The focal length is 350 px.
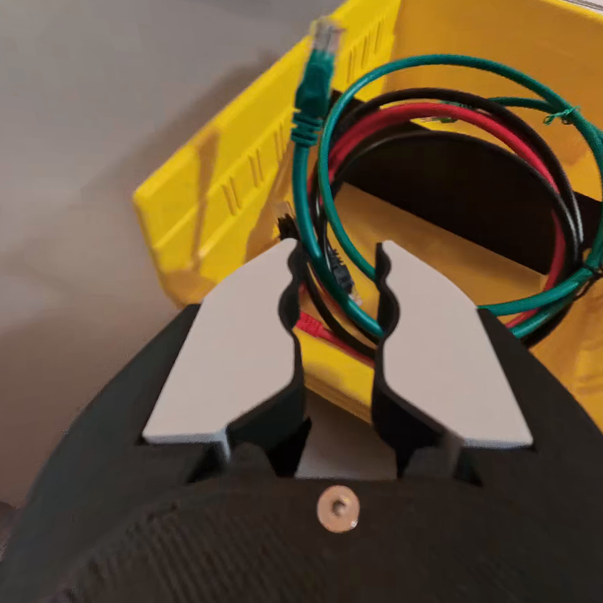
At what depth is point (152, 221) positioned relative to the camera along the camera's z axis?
0.150 metres

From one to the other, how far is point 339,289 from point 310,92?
7.8 centimetres

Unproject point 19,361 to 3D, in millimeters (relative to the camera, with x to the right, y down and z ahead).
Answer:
(-153, 31, 221)

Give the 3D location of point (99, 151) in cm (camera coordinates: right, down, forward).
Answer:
(-15.3, -11.8, 28.2)

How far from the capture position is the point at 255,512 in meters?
0.054

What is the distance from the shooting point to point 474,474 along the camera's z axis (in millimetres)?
62

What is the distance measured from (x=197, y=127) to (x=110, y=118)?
0.069 metres

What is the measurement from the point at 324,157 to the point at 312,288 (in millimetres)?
61

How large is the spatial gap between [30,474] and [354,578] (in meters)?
0.210

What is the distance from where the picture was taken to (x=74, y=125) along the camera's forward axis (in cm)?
29.3

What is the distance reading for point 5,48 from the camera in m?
0.328

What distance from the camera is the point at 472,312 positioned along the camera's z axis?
0.294ft

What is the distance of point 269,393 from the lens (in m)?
0.075

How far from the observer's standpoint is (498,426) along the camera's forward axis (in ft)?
0.213

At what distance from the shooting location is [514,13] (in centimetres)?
21.8

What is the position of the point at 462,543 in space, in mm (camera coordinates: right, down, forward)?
(22, 32, 49)
